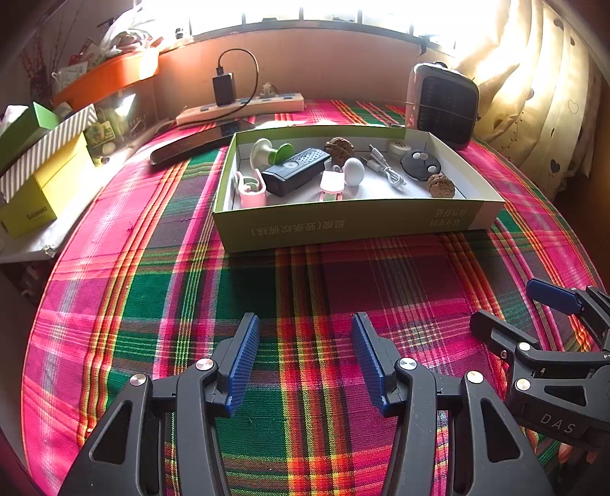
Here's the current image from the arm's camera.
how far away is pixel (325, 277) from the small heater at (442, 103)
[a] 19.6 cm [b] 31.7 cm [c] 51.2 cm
b
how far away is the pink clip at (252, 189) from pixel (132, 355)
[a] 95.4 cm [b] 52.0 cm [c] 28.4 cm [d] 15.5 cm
d
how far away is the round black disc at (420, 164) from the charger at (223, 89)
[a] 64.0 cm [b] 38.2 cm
b
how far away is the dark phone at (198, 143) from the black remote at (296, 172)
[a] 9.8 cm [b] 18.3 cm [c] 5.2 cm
b
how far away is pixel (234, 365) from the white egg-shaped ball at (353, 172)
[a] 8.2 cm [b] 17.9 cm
b
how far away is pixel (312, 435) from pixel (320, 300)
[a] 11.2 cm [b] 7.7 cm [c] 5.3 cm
b
